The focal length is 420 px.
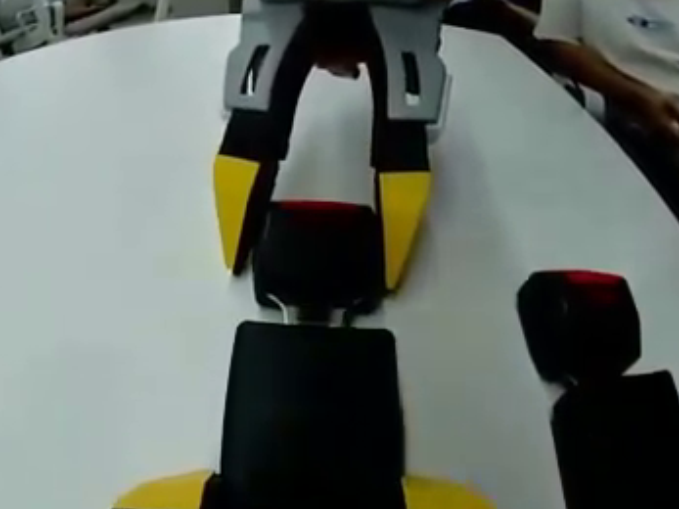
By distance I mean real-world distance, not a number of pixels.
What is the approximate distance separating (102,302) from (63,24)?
93.15 inches

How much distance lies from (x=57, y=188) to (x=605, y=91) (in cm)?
98.5

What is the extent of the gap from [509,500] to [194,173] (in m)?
0.23

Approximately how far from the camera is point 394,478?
96mm

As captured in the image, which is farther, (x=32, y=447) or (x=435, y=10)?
(x=435, y=10)

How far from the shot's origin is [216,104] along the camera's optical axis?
30.0 centimetres

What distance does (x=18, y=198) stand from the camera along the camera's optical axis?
210 mm

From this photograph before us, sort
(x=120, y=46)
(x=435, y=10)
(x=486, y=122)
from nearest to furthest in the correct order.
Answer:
(x=435, y=10) → (x=486, y=122) → (x=120, y=46)

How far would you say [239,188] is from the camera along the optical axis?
0.17 m

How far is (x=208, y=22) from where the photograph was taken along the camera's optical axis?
502 mm

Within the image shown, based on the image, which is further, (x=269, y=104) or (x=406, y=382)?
(x=269, y=104)

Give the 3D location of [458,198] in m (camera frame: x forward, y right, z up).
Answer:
(0.235, 0.070, 0.033)

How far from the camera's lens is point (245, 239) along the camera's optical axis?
179mm

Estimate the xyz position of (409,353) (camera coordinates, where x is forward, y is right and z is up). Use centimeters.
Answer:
(15.9, 2.8, -3.8)

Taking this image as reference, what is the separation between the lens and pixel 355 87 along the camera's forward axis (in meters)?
0.34

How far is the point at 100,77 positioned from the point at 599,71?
94.3cm

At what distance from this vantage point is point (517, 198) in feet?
0.80

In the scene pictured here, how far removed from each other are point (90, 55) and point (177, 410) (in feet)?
1.63

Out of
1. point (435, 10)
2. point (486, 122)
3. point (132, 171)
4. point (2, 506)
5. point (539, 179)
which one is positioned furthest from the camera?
point (486, 122)

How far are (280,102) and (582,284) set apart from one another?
0.15 meters

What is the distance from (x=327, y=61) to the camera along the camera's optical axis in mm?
214

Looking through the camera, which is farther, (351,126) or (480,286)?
(351,126)

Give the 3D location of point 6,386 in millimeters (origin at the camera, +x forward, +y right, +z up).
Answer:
(125, -137, -53)
